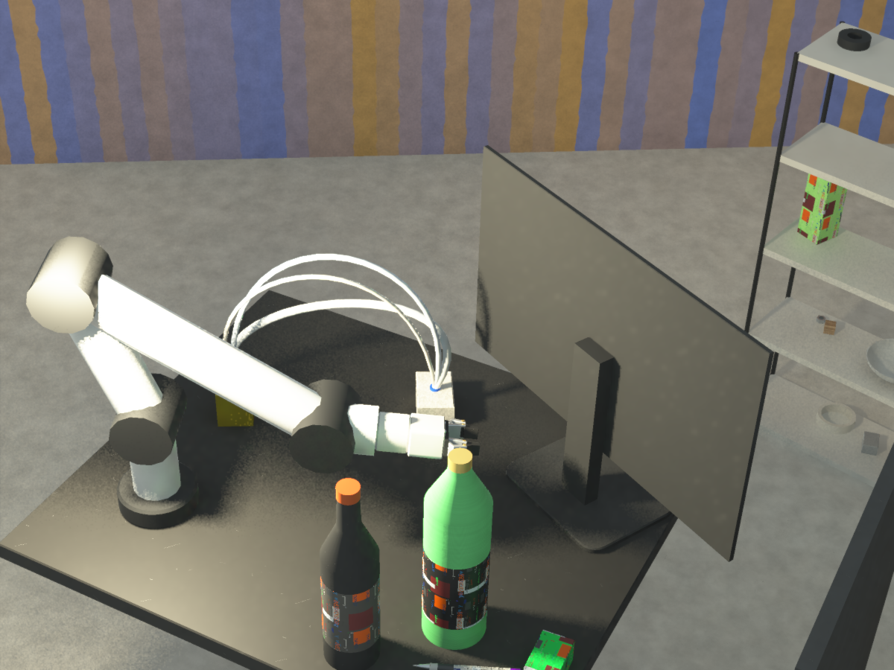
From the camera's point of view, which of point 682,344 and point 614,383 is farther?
point 614,383

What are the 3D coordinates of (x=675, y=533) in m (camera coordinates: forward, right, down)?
(3.449, 0.518, 0.451)

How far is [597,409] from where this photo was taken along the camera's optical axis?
2139mm

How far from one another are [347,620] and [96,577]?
0.41m

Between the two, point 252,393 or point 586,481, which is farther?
point 586,481

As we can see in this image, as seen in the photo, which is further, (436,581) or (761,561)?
(761,561)

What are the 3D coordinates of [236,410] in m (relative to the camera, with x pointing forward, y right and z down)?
(2.365, -0.328, 0.118)

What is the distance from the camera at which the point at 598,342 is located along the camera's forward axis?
2.12m

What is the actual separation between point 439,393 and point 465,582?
484 millimetres

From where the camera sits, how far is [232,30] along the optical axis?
442.4cm

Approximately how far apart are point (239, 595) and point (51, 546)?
29.2cm

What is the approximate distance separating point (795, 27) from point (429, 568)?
3.07 m

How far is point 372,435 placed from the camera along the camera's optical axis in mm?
2085

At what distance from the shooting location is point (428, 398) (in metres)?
2.38

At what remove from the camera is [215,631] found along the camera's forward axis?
205.5 centimetres

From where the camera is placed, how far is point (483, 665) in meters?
2.02

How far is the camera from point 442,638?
2030 millimetres
